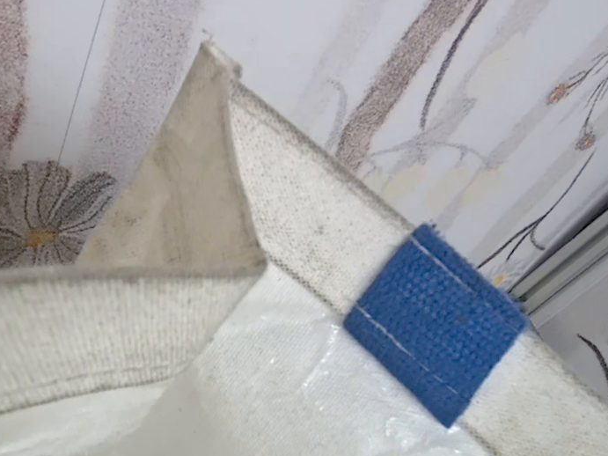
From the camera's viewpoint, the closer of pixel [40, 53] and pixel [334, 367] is pixel [334, 367].
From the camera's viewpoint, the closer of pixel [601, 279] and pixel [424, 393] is pixel [424, 393].
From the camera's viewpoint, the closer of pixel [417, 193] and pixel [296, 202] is pixel [296, 202].
